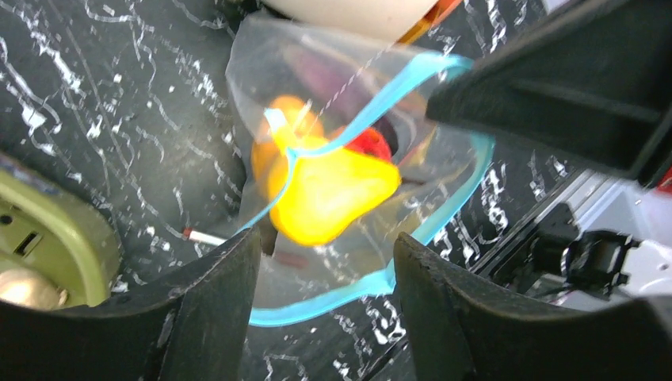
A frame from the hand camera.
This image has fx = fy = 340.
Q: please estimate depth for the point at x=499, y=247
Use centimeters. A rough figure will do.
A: The estimated depth of the point at x=499, y=247 from the camera is 52 centimeters.
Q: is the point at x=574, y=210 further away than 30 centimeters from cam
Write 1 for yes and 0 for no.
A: 1
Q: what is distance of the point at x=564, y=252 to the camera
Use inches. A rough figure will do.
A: Relative to the camera, the point at x=564, y=252 sits at a depth of 19 inches.
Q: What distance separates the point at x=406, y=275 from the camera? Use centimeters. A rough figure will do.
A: Seen from the camera, the point at x=406, y=275 lies at a depth of 12 centimeters.
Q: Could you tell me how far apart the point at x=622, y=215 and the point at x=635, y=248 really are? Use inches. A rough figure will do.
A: A string stretched from the point at x=622, y=215 to the point at x=635, y=248 would measure 12 inches.
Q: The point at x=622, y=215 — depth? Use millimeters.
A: The depth of the point at x=622, y=215 is 636 millimeters.
